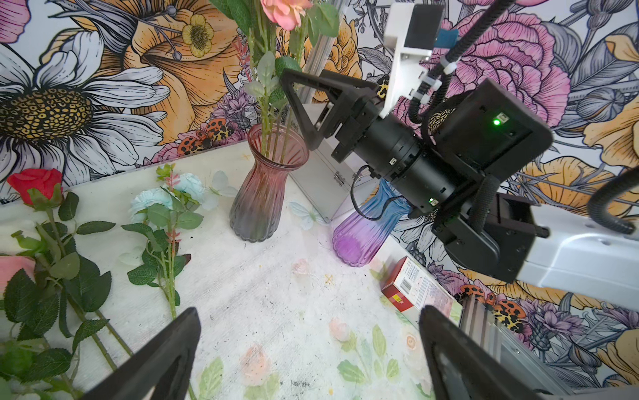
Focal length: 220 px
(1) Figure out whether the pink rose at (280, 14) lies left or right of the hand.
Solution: left
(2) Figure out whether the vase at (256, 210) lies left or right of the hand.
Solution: left
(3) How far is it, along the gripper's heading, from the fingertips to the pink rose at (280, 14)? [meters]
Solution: 0.222
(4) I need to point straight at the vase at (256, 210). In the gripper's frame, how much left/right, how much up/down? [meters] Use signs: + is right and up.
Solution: -0.102, -0.121
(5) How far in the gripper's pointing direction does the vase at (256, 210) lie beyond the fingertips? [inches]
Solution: 11.4
